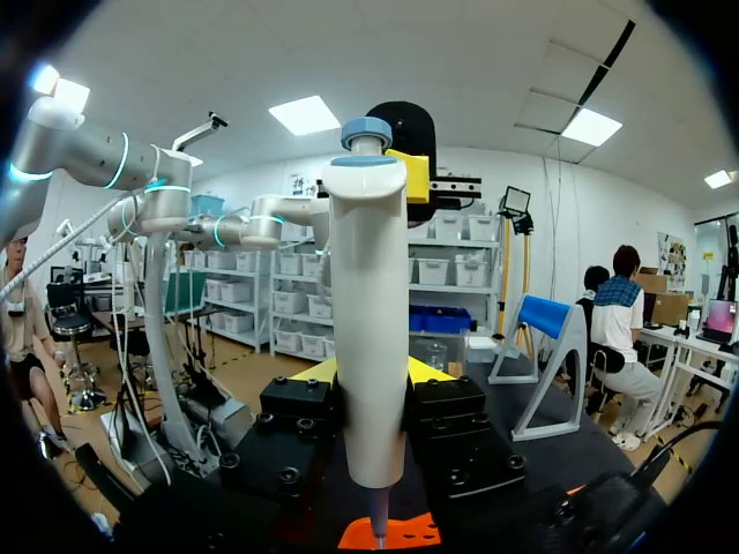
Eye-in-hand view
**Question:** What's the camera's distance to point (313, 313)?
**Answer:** That's 2.49 m.

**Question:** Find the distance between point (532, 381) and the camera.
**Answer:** It's 0.56 m away.

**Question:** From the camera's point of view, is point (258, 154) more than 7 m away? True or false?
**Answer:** false

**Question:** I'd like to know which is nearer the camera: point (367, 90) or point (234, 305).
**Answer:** point (367, 90)

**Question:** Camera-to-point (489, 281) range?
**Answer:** It's about 2.37 m away.

